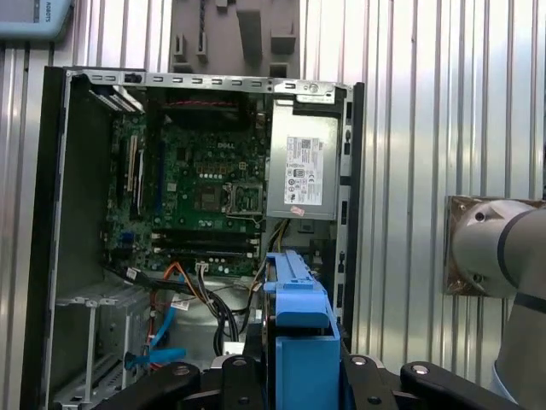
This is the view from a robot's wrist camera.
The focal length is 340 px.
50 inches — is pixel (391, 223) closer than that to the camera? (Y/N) Y
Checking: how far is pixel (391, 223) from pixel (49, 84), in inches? 19.8 inches
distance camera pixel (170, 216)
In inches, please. 20.7 inches
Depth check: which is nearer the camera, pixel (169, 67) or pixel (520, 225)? pixel (520, 225)
